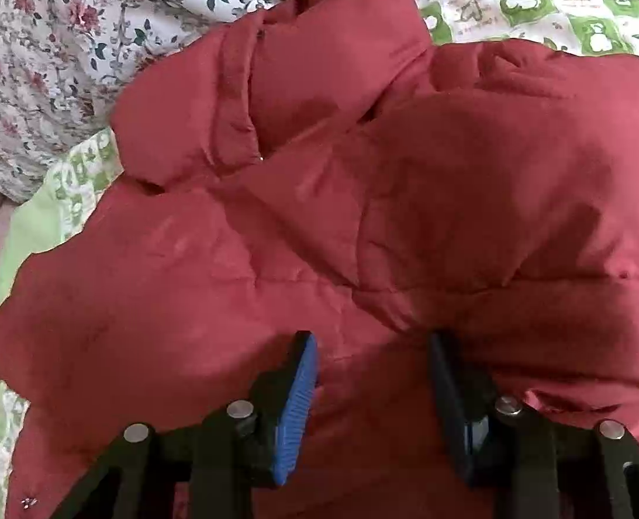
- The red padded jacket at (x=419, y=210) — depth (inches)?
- Approx. 4.5 inches
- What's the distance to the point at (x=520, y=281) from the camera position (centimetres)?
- Approx. 8.7 centimetres
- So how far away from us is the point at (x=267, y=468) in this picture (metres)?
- Approx. 0.066 metres
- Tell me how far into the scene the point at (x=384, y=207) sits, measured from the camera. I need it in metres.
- Approx. 0.126 metres
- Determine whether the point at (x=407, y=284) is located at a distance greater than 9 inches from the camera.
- No
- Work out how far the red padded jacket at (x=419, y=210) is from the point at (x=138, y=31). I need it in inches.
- Approx. 12.7 inches
